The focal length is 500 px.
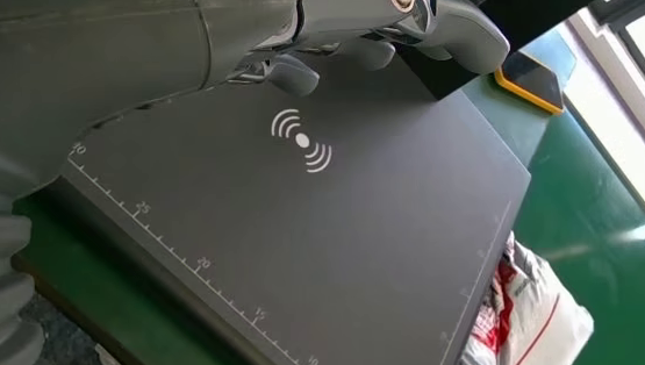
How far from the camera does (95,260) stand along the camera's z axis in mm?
296

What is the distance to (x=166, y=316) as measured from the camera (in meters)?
0.301

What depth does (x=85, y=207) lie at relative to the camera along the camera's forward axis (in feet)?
0.927

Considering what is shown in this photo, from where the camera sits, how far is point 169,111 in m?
0.327

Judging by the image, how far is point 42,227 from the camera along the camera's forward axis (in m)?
0.290

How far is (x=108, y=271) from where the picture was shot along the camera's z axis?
0.297 metres
